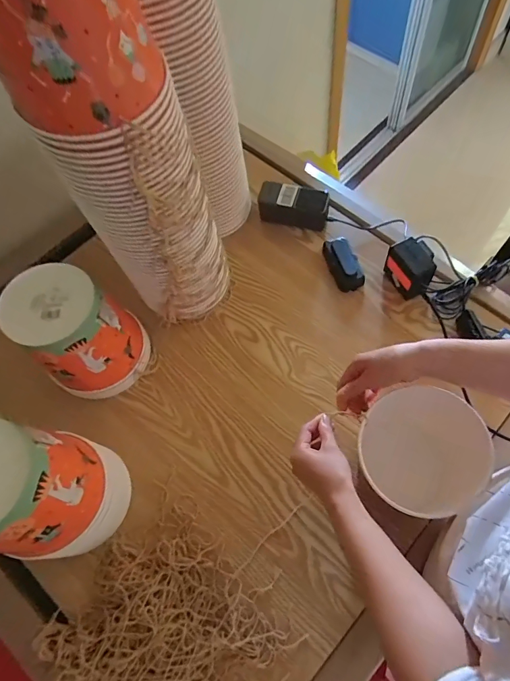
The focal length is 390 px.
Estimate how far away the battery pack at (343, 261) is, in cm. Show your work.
Endpoints: (332, 239), (354, 291)
Physical size ≈ 10.5 cm
Size in the image = √((354 - 332)² + (291 - 239)²) = 56 px
Depth = focal length · physical size / size in the image = 390 · 10.5 / 56 = 73.1 cm
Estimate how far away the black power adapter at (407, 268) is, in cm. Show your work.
Endpoints: (390, 247), (425, 291)
Physical size ≈ 10.0 cm
Size in the image = √((425 - 390)² + (291 - 247)²) = 56 px
Depth = focal length · physical size / size in the image = 390 · 10.0 / 56 = 69.6 cm
